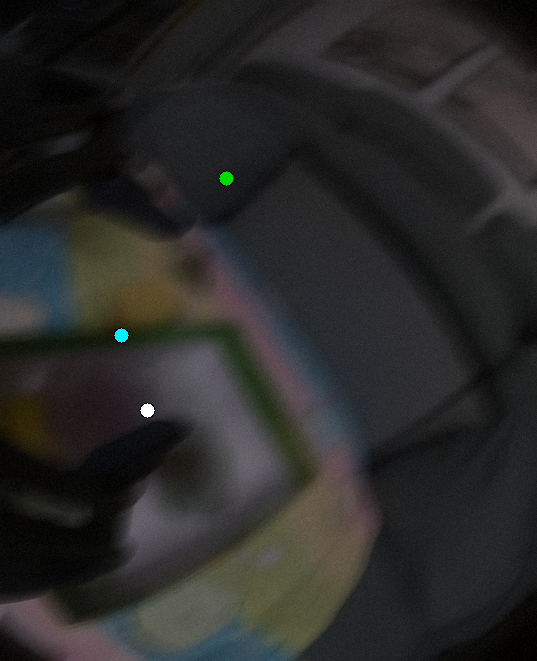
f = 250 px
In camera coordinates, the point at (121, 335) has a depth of 0.194 m.
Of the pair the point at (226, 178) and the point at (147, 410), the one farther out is the point at (226, 178).
